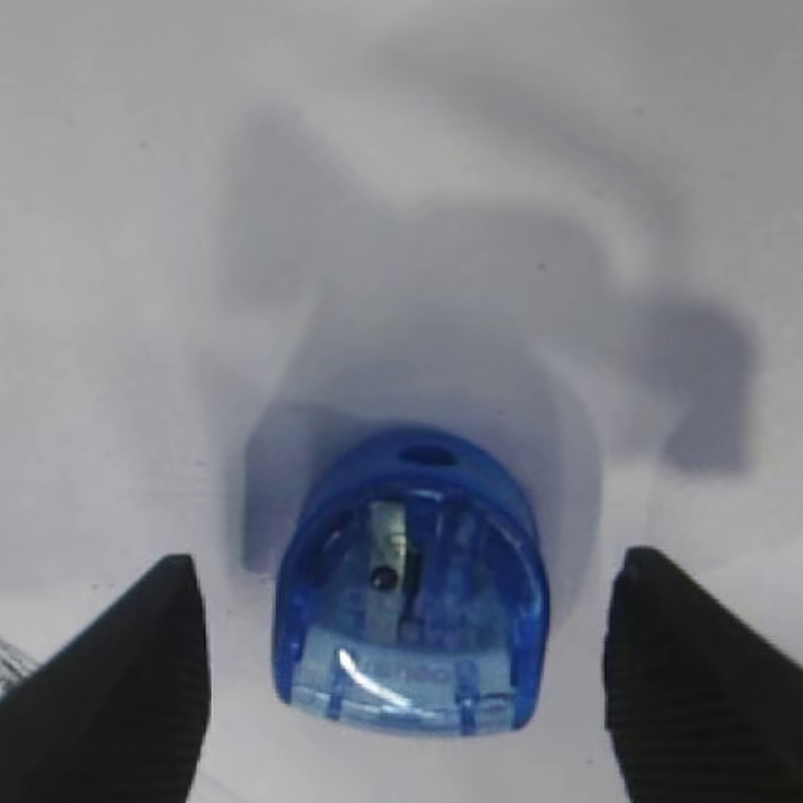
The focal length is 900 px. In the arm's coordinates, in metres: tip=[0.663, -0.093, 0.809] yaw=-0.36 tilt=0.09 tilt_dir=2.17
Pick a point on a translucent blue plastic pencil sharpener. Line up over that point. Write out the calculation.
Translucent blue plastic pencil sharpener: pixel (410, 605)
Where the gripper would land: (400, 576)
Offset right in the picture ≈ 0.001 m
Offset up in the picture ≈ -0.003 m
Picture right, in the arm's axes = (cos(yaw), sin(yaw)) = (cos(-0.36), sin(-0.36)) = (0.936, -0.352)
Picture up, in the arm's axes = (-sin(yaw), cos(yaw)) = (0.352, 0.936)
Move = offset right × picture right + offset up × picture up = 0.001 × (0.936, -0.352) + (-0.003) × (0.352, 0.936) = (0.000, -0.003) m
New position = tip + move = (0.663, -0.093) + (0.000, -0.003) = (0.663, -0.096) m
Length of the move = √(0.000² + (-0.003)²) = 0.003 m
Lined up before the move (within 0.02 m)? 0.003 < 0.02, so yes
